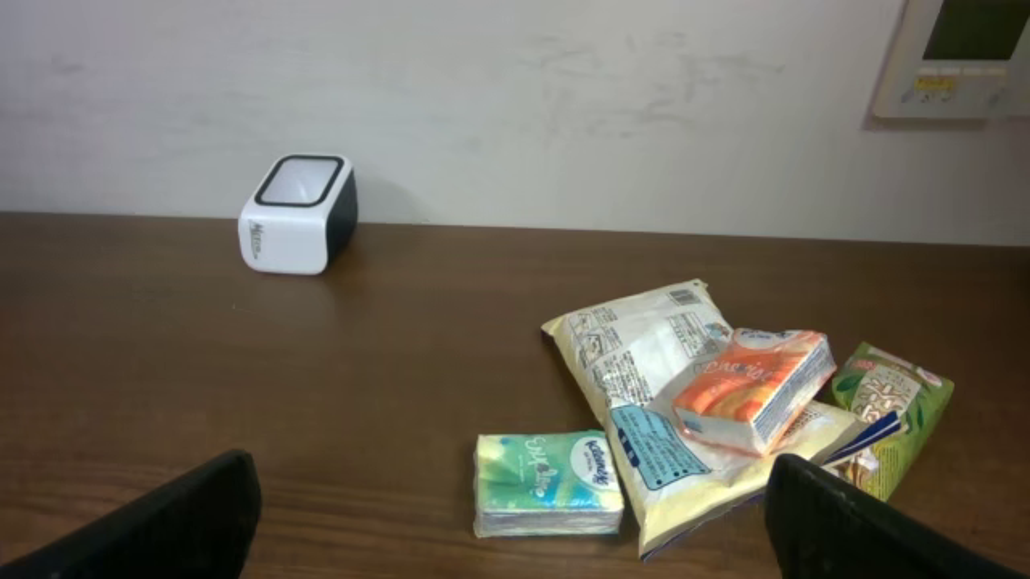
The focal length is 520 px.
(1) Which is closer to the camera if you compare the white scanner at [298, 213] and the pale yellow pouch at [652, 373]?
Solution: the pale yellow pouch
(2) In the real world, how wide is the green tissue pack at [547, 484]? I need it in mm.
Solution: 49mm
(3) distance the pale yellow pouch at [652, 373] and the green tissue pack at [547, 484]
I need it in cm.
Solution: 10.3cm
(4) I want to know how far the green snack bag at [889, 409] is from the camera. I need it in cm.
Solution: 28.5cm
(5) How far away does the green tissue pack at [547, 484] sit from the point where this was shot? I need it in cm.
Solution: 26.1cm
